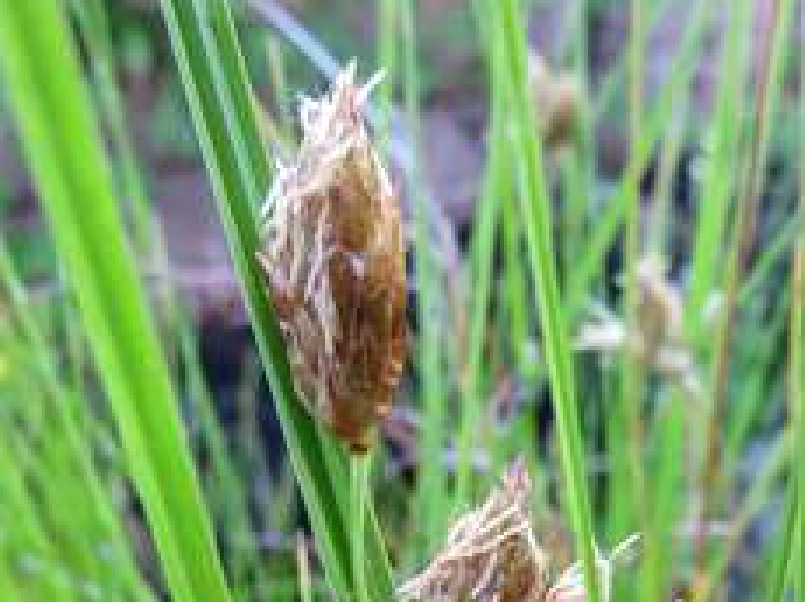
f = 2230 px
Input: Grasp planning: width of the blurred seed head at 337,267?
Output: 0.3in
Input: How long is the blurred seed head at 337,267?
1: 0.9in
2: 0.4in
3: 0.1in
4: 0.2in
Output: 1
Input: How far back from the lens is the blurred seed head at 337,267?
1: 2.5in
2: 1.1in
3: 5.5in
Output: 3
